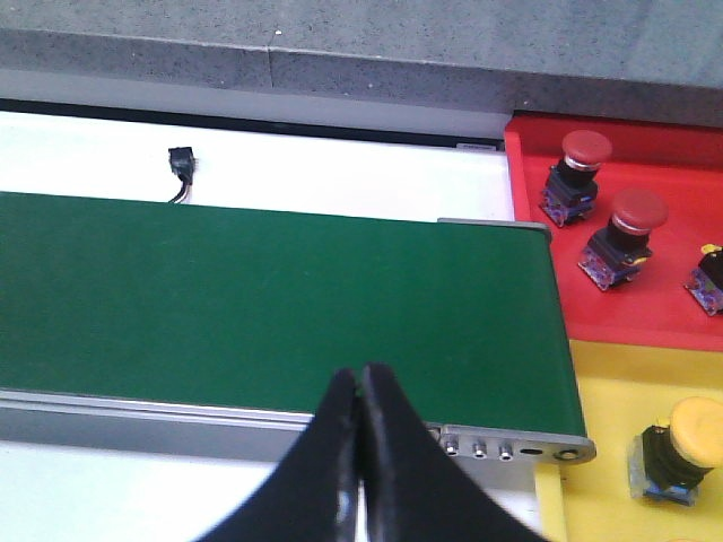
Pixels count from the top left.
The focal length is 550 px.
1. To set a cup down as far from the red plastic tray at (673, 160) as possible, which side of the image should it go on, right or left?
left
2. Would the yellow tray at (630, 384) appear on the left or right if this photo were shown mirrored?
left
